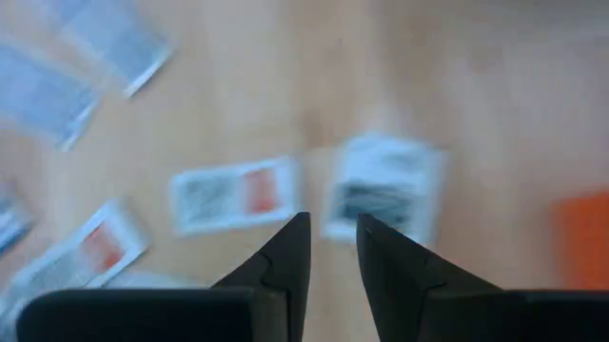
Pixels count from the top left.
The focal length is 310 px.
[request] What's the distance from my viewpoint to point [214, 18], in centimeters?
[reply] 16.5 cm.
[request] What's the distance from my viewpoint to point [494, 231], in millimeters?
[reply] The depth is 152 mm.
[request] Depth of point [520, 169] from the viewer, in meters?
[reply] Point [520, 169] sits about 0.154 m away.
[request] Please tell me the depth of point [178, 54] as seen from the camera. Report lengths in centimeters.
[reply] 16.4 cm.
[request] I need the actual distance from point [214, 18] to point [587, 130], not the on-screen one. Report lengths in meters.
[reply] Roughly 0.201 m.
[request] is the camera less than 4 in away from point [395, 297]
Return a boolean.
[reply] True
